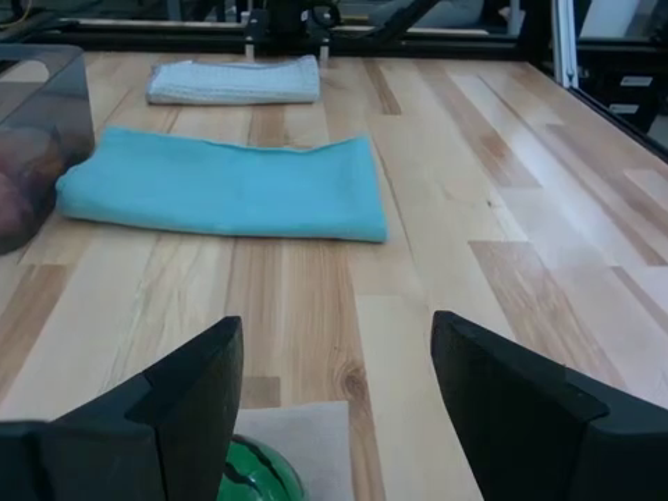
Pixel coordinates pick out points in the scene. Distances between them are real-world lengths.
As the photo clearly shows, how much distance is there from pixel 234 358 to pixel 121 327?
179mm

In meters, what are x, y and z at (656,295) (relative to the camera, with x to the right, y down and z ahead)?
(0.205, 0.029, 0.305)

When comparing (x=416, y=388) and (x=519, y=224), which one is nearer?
(x=416, y=388)

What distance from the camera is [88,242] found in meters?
0.295

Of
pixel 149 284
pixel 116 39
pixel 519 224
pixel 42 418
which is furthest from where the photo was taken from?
pixel 116 39

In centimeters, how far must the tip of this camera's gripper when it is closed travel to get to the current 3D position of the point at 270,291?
17.1

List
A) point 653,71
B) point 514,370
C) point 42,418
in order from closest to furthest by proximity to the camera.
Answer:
point 514,370 < point 42,418 < point 653,71

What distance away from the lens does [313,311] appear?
0.874 feet

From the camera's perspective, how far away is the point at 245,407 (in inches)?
8.36

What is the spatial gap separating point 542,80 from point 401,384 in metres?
0.576

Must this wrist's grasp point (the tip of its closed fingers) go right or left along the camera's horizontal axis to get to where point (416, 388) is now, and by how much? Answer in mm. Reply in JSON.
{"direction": "right", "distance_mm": 41}

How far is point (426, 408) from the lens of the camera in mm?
223

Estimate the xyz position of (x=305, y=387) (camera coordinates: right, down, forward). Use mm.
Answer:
(-15, 69, 225)

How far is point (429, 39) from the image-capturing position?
2.286 ft

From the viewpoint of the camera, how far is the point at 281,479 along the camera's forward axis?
0.125 metres

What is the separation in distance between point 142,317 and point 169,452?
208 mm

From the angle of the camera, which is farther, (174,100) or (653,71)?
(653,71)

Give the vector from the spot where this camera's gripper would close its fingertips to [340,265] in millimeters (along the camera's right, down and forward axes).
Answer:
(3, -10, 191)

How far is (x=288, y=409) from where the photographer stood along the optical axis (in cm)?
18.7

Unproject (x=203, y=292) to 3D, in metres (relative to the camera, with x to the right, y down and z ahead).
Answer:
(-0.080, 0.026, 0.269)

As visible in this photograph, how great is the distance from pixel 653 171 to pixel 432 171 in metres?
0.213

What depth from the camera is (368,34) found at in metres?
0.678

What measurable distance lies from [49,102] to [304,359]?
0.258 metres

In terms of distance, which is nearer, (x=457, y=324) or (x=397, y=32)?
(x=457, y=324)

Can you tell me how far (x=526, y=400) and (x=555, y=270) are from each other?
0.272 m

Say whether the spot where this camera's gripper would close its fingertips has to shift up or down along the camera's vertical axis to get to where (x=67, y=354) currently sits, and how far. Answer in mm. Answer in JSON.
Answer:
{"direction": "down", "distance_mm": 35}

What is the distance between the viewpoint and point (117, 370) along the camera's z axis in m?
0.220
